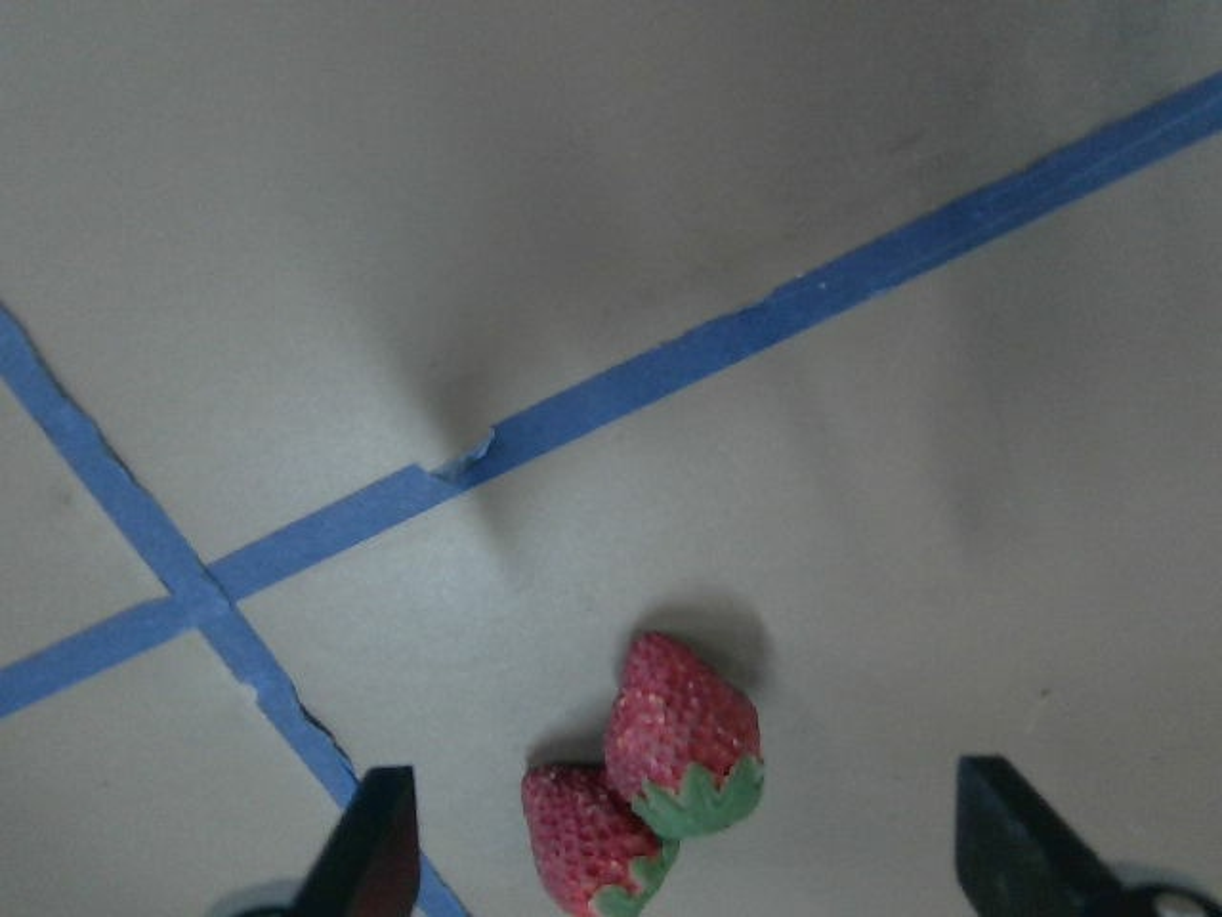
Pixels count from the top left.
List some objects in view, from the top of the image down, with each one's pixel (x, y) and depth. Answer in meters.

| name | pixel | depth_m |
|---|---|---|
| blue tape | [1194, 113] | 0.153 |
| blue tape | [144, 524] | 0.173 |
| blue tape | [233, 639] | 0.183 |
| blue tape | [115, 640] | 0.182 |
| red strawberry | [682, 744] | 0.167 |
| red strawberry | [594, 856] | 0.177 |

